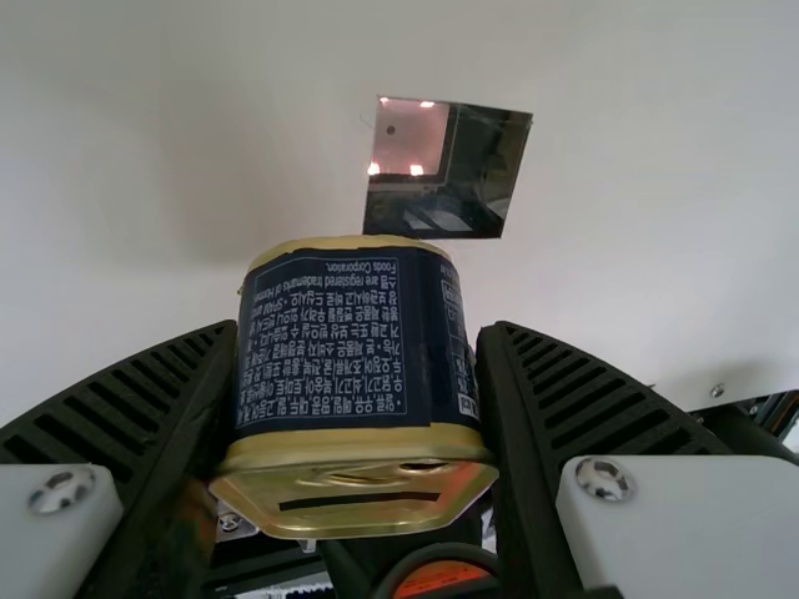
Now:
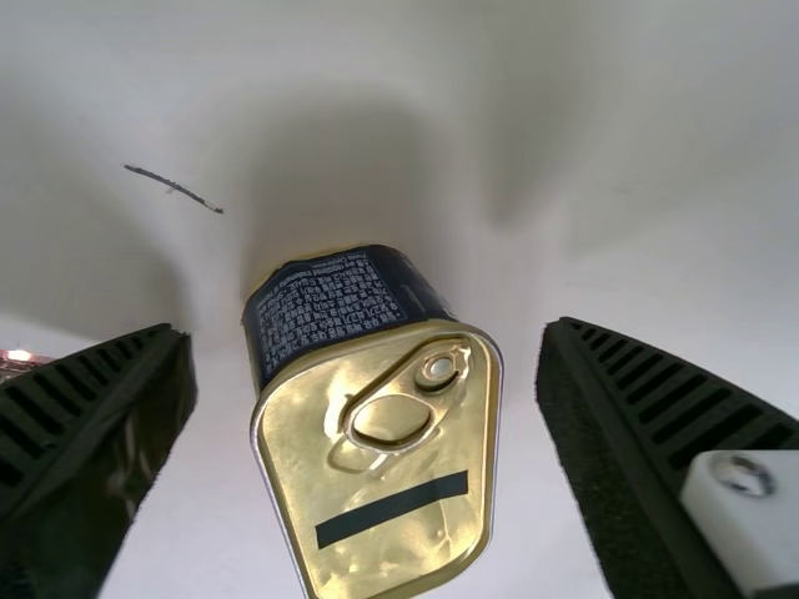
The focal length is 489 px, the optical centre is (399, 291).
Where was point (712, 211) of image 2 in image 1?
out of view
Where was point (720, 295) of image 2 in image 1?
out of view
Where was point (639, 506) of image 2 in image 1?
on the gripper
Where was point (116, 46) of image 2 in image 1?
out of view
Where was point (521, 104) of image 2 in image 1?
out of view
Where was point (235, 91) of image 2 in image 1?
out of view
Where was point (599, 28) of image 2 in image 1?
out of view
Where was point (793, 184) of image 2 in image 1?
out of view
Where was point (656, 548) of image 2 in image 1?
on the gripper
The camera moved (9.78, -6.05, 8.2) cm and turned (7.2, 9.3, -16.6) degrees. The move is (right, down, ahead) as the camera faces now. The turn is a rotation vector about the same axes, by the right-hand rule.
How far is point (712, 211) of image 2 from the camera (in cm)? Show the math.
Match in image 1: out of view, so can't triangulate
Depth by eye ~ 16.9 cm
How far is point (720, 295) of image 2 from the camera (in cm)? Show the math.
Match in image 1: out of view, so can't triangulate
Depth by eye ~ 19.6 cm
